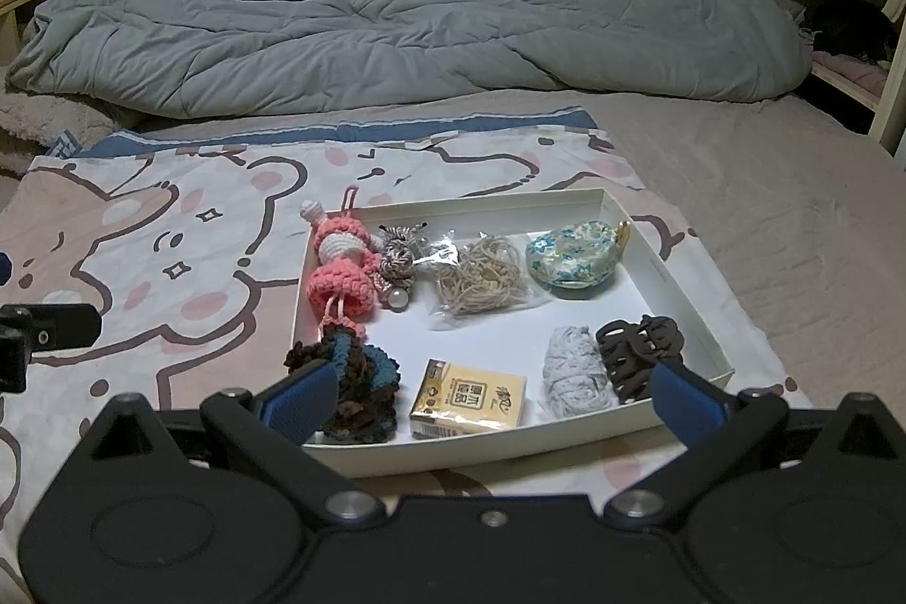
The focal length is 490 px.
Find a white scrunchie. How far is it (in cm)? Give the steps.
Location: (574, 372)
Edges: (543, 377), (603, 364)
Size in the image = √((603 - 543)² + (377 - 364)²) = 61 px
Physical size ≈ 4.4 cm
Distance = focal length · physical size / size in the image = 490 · 4.4 / 61 = 35.3 cm
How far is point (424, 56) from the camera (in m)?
0.831
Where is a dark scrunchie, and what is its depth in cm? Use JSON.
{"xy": [361, 392], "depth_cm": 30.6}
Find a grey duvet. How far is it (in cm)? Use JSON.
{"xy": [410, 31], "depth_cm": 84.2}
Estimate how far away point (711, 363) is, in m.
0.346
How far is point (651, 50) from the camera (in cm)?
91.8
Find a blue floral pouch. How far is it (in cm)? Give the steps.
Location: (577, 257)
Edges: (528, 267), (624, 246)
Size in the image = √((624 - 528)² + (267 - 246)²) = 98 px
Physical size ≈ 9.5 cm
Distance = focal length · physical size / size in the image = 490 · 9.5 / 98 = 47.5 cm
